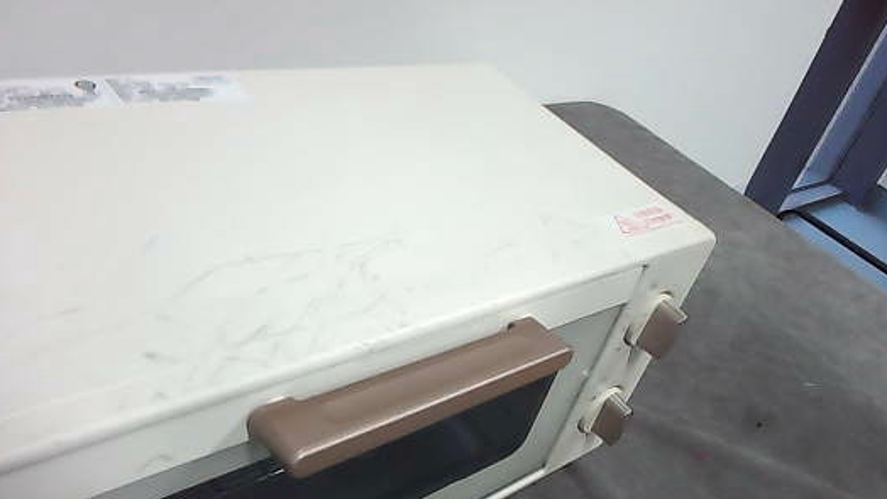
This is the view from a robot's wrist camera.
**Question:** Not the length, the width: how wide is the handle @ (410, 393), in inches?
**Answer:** Around 1.0 inches.

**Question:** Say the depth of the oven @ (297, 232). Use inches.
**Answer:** Around 12.1 inches.

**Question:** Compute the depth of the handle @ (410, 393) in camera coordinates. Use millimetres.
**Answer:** Around 277 millimetres.

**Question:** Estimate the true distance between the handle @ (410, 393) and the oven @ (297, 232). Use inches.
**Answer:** Around 3.4 inches.

